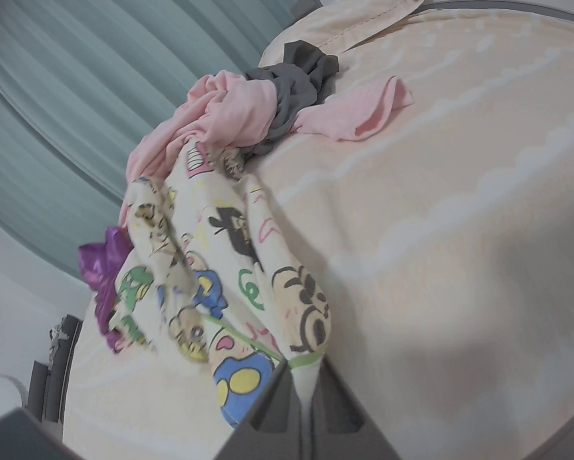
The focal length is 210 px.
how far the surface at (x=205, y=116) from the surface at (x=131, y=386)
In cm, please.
30.9
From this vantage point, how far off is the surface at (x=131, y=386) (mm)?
160
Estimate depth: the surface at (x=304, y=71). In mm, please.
254
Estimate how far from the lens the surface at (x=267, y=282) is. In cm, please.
9.6
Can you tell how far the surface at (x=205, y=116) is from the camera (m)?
0.206
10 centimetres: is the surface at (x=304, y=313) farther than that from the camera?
No
